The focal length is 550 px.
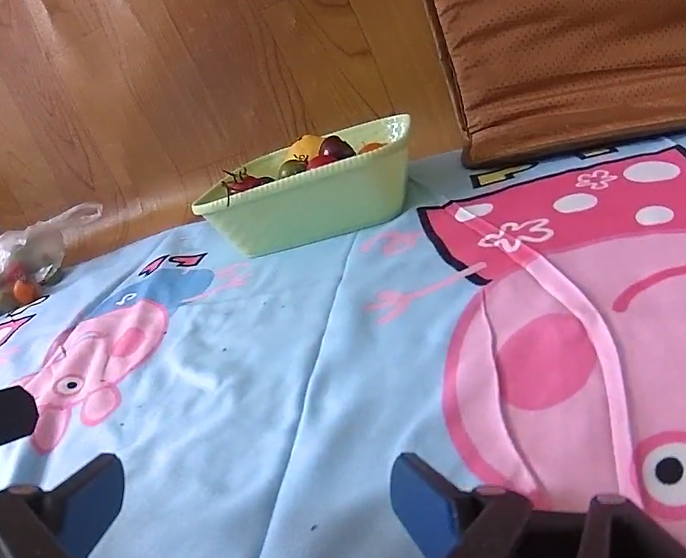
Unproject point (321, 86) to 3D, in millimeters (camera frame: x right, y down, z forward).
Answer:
(-18, -205, 569)

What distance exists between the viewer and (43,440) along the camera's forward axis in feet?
0.89

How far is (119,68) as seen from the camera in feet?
1.87

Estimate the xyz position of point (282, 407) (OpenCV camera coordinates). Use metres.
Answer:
(-0.026, 0.055, 0.235)

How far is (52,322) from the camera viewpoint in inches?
17.88

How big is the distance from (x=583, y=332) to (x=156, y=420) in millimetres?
202

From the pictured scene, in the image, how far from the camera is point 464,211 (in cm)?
36.1

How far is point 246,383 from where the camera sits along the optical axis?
26.1 centimetres

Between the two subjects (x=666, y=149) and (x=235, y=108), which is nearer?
(x=666, y=149)

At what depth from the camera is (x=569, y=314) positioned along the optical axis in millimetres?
222

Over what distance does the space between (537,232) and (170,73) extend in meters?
0.45

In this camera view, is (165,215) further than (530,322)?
Yes

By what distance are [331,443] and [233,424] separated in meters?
0.05

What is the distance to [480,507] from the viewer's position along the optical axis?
97 millimetres

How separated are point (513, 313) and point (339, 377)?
0.08 meters

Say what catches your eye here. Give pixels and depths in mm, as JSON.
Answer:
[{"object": "brown cushion", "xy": [601, 27], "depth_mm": 471}, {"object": "pale green dish", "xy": [312, 203], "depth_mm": 384}]

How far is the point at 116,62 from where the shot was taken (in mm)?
568

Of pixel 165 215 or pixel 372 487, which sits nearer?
pixel 372 487
